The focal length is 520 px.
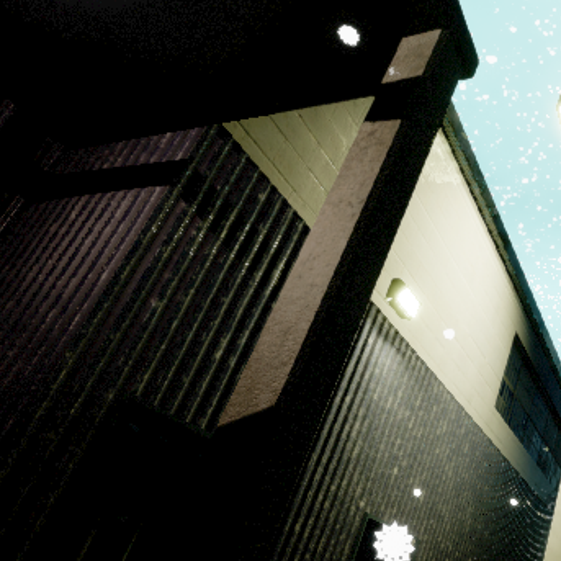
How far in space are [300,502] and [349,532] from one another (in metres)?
1.05

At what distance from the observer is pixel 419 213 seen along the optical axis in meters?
6.18

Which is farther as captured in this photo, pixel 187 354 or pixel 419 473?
pixel 419 473

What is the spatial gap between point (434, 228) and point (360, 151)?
4585 millimetres

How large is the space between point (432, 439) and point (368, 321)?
2.43m

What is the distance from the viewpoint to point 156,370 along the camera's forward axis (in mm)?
3673

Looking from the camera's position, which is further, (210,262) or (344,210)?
(210,262)

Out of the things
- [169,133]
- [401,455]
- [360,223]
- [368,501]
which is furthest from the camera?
[401,455]

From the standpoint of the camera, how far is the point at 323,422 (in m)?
5.05

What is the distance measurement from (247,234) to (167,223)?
73 cm

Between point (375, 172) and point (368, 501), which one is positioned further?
point (368, 501)

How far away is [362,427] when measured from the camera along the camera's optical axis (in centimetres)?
556

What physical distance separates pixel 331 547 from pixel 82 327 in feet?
11.8

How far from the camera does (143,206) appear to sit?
372 centimetres

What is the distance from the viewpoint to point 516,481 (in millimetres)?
9629

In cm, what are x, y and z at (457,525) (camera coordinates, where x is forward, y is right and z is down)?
(764, 274, 380)

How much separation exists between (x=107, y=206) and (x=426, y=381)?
4449mm

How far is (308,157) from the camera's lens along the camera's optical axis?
4.67 meters

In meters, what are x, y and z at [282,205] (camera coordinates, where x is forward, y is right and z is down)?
(4.47, 0.04, -0.62)

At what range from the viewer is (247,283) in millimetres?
4237

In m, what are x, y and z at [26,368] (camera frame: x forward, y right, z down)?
(3.37, -1.52, 0.55)

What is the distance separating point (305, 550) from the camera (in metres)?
4.96

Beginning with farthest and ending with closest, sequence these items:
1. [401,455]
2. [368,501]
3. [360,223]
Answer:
[401,455] > [368,501] > [360,223]
